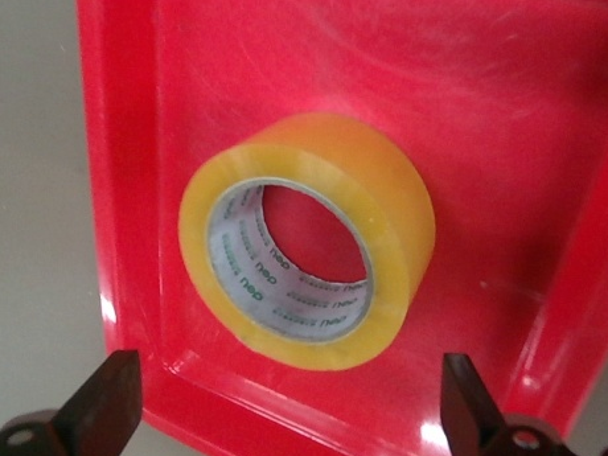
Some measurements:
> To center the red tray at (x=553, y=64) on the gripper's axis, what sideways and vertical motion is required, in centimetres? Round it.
Right 10 cm, up 10 cm
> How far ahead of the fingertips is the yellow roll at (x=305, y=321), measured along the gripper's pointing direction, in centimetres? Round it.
8 cm
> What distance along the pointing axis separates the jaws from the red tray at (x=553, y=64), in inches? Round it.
2 in
